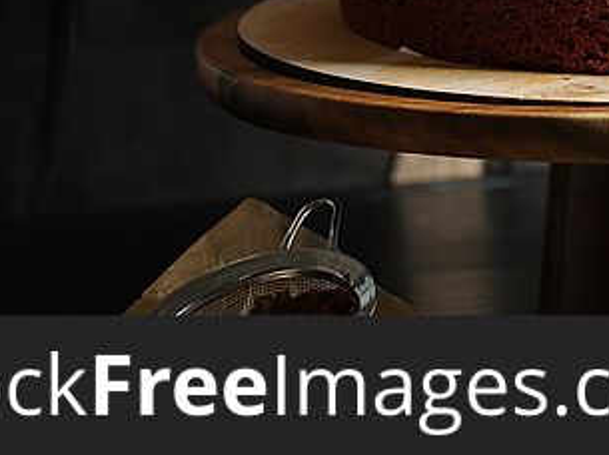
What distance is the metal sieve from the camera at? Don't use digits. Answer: ninety-six centimetres
